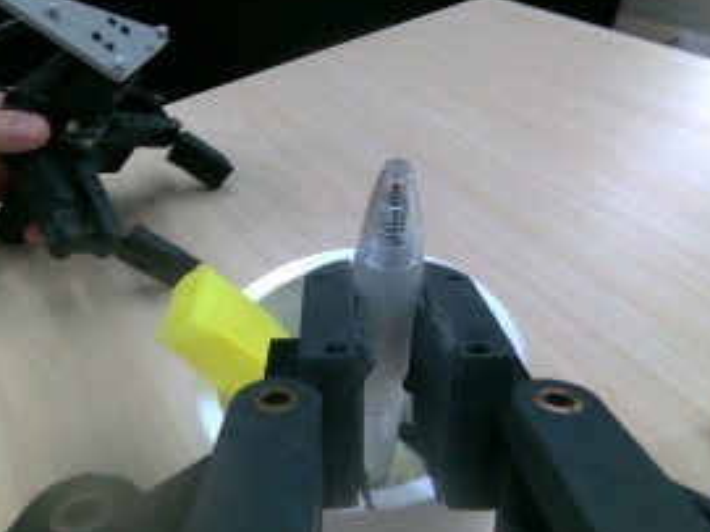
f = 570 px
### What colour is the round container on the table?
The round container is white.

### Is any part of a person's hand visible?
Yes, at the left edge.

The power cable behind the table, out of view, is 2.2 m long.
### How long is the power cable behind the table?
2.2 m

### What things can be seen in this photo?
There is a clear-tipped pen, a yellow object, a round white container, black gripper jaws, another black gripper and part of a hand on a wooden table.

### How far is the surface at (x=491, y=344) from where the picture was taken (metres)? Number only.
0.079

